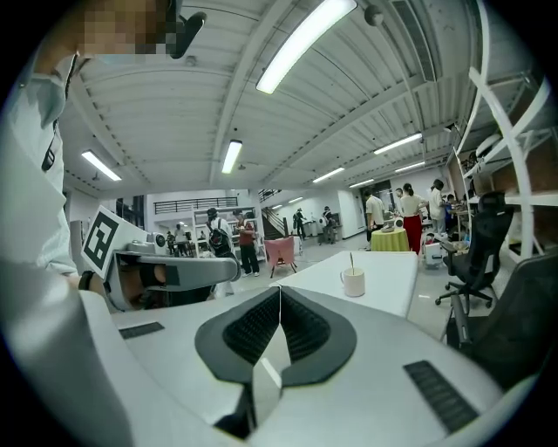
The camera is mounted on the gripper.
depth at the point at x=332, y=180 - 17.2ft
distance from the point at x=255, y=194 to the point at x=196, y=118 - 11.0ft
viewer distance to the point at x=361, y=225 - 17.9ft
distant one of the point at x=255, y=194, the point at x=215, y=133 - The point at x=255, y=194
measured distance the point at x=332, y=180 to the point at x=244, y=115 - 14.6ft
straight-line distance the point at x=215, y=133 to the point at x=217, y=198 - 12.9ft
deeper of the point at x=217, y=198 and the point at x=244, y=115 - The point at x=217, y=198
